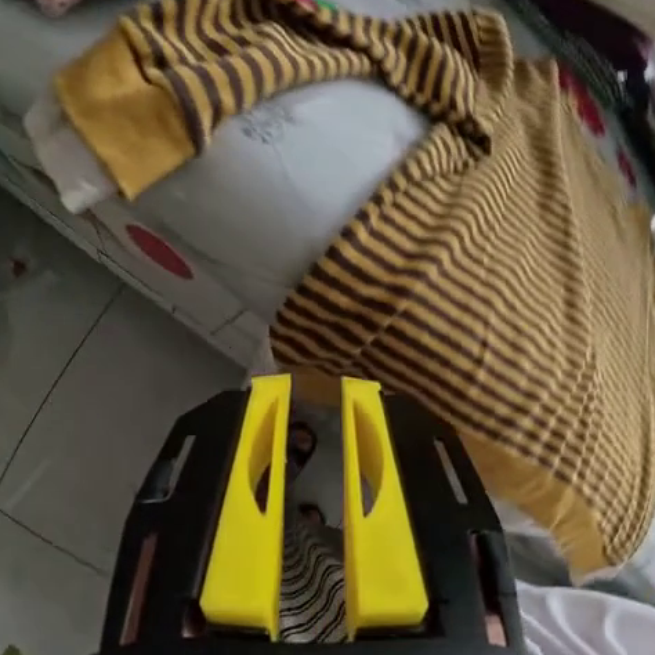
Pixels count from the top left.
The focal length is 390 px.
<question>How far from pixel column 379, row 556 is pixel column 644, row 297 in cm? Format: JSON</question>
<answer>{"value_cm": 56.7}</answer>
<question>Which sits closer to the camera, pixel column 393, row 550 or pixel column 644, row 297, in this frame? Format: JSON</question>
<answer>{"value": "pixel column 393, row 550"}</answer>
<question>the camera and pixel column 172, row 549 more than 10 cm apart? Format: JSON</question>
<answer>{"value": false}</answer>
